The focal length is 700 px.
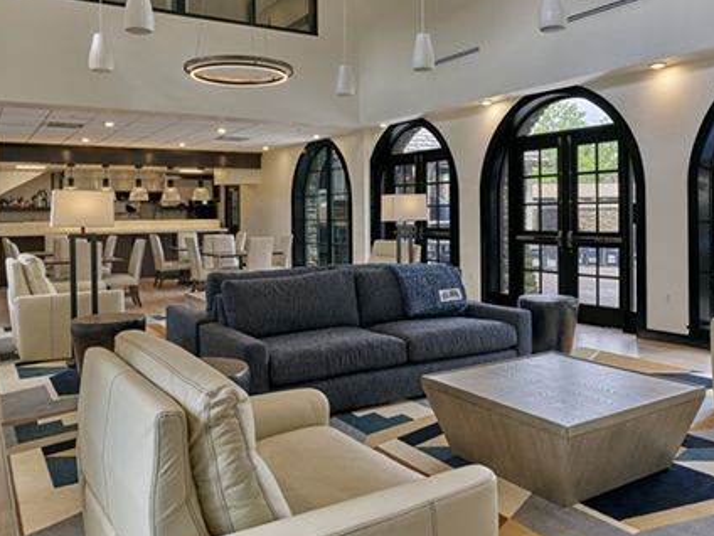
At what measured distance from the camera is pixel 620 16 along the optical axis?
20.9 feet

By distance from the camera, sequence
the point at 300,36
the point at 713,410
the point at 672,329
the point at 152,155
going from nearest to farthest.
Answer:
the point at 713,410
the point at 672,329
the point at 300,36
the point at 152,155

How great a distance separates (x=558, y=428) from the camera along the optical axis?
277cm

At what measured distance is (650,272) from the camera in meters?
6.65

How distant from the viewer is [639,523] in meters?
2.67

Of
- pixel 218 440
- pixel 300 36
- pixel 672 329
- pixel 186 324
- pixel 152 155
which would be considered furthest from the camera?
pixel 152 155

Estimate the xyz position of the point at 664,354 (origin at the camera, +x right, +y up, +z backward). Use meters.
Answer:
(2.67, -0.75, -5.91)

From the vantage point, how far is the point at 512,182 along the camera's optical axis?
8453mm

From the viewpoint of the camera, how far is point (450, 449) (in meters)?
3.58

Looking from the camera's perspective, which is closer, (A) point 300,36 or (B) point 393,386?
(B) point 393,386

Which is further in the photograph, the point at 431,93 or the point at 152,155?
the point at 152,155

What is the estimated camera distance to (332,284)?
4.95 meters

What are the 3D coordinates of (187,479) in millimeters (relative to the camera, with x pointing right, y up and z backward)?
(-347, -438, -1469)

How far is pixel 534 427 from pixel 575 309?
2756mm

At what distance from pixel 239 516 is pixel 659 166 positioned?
20.0ft

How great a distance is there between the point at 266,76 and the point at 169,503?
6618 mm

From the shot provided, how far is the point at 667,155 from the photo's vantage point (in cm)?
642

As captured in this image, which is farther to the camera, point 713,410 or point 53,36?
point 53,36

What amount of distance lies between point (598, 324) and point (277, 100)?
5168 millimetres

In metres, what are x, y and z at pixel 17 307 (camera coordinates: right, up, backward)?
(-2.88, -0.34, -6.16)

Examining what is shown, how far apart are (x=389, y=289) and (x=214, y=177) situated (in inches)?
419

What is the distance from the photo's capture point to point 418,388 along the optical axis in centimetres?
461

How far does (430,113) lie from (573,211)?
8.00ft
